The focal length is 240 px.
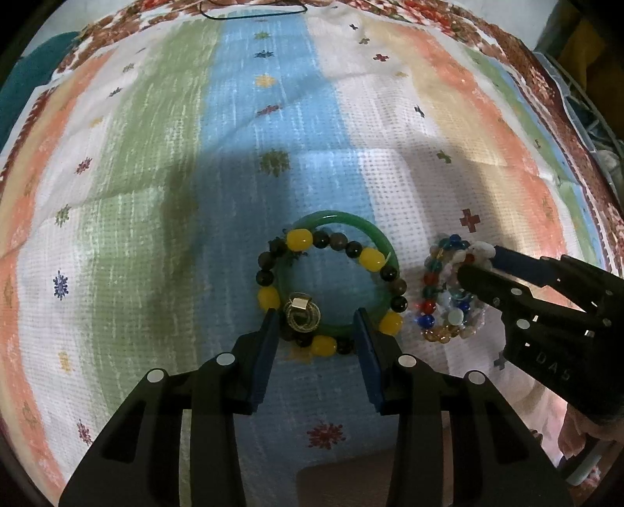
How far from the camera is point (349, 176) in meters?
0.156

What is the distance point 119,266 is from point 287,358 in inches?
4.88

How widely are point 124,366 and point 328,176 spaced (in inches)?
7.20

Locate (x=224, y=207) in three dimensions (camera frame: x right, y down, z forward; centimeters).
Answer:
(-5.7, -3.1, 14.0)

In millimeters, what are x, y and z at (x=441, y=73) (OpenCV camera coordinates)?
(186, -275, 241)

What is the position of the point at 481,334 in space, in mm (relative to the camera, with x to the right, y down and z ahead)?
(121, 56, 139)

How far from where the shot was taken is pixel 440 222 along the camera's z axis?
0.514ft

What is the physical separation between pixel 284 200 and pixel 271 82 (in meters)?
0.132

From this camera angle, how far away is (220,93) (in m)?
0.167

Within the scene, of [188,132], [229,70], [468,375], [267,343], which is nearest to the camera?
[468,375]

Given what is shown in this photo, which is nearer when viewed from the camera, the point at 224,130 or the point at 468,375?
the point at 468,375

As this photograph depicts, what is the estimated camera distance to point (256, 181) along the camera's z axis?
0.147m

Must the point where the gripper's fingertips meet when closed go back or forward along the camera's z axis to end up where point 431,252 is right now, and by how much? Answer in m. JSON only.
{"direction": "forward", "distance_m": 0.019}

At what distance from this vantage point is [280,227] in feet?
0.466

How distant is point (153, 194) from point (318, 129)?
0.129 m

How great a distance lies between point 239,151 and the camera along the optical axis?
150mm

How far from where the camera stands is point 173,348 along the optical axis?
0.113 m

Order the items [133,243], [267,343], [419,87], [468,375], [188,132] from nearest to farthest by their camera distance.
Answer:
[468,375] < [267,343] < [133,243] < [188,132] < [419,87]

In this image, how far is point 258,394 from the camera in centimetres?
6.7

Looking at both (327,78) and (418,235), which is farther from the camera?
(327,78)

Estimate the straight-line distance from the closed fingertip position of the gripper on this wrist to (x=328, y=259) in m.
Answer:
0.036

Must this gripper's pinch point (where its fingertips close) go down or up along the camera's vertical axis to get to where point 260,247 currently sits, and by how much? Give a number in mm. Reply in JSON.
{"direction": "up", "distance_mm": 41}

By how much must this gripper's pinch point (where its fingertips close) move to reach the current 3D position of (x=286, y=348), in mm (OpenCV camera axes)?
(-16, 15, -5)

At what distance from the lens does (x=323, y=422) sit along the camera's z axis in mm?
115

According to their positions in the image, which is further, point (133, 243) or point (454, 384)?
point (133, 243)

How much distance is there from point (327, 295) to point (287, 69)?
0.220 meters

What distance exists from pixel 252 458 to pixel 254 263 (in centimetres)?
12.0
